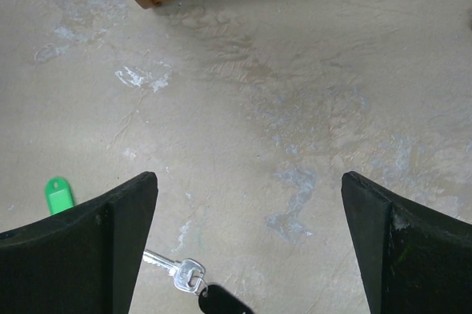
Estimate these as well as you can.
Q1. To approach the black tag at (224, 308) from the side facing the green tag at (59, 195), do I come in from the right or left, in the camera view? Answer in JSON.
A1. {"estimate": "left"}

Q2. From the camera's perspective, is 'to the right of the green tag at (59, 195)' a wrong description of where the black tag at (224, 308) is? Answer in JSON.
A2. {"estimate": "no"}

